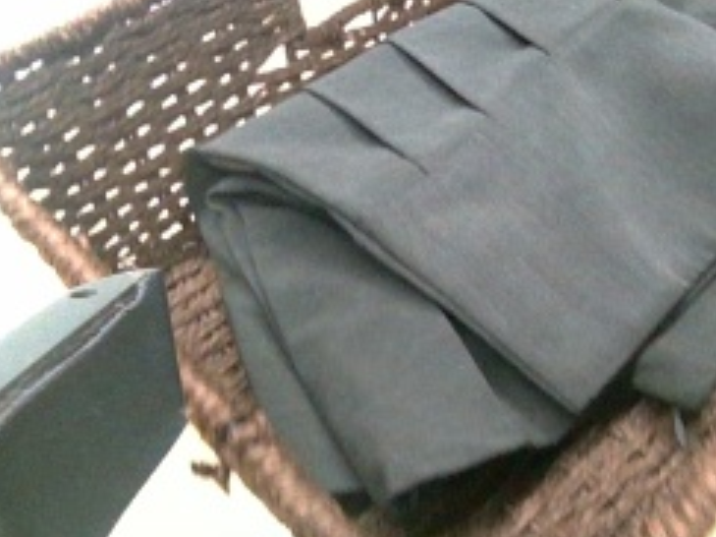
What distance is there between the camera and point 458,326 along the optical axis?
0.801ft

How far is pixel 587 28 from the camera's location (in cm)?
31.0

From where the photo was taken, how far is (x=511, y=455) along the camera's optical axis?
244 millimetres

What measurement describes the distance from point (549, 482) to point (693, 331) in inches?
3.20

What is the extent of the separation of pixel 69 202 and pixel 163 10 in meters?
0.088

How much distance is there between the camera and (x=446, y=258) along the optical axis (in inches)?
9.93

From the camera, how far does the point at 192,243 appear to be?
1.095ft

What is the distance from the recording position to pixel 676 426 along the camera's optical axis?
23.2 centimetres

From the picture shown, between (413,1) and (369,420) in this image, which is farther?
(413,1)

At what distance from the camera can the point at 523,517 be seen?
0.754ft

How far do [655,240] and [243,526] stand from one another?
199mm

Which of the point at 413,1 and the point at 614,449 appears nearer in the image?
the point at 614,449

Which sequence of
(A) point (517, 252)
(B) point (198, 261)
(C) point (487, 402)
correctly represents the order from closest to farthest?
(C) point (487, 402) < (A) point (517, 252) < (B) point (198, 261)

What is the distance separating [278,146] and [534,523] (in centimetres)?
18.8

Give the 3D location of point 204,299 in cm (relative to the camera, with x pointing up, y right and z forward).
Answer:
(-1.5, -6.9, 31.0)

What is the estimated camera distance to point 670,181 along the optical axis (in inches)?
10.35

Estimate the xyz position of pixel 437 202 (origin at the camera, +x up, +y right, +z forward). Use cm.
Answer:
(2.8, 3.4, 26.8)
